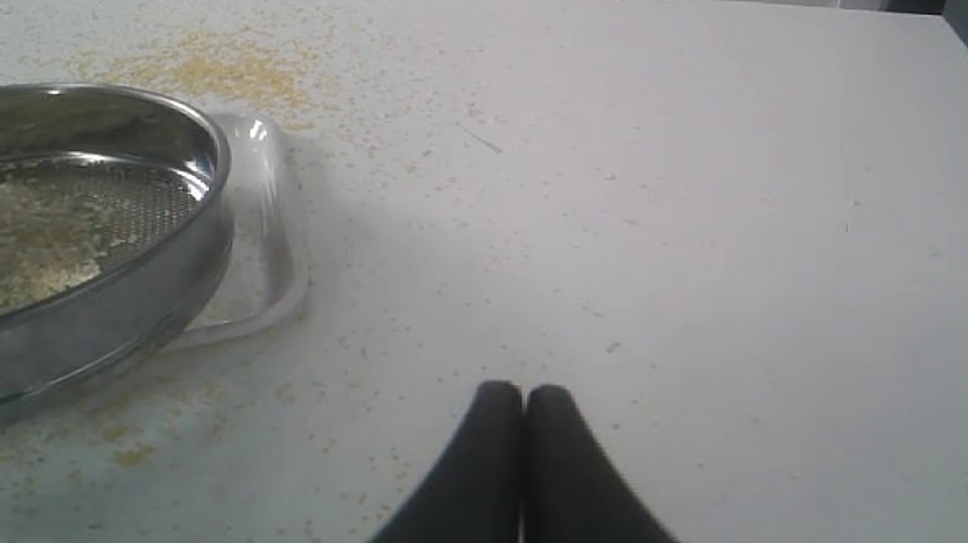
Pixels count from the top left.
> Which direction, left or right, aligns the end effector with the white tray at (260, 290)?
left
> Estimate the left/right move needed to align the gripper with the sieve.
left 19.6 centimeters
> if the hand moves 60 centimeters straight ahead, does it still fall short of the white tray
no
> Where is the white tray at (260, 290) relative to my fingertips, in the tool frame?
left 11.9 centimeters, then down 8.9 centimeters, then forward 24.3 centimeters
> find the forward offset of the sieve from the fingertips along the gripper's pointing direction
about 27.6 centimeters
